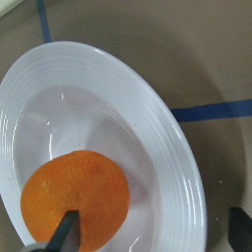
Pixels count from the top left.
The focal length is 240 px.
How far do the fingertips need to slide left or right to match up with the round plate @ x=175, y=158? Right: 1.1 centimetres
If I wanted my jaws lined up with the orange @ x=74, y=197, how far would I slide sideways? Left: 4.7 centimetres
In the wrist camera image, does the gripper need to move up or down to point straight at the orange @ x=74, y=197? Up
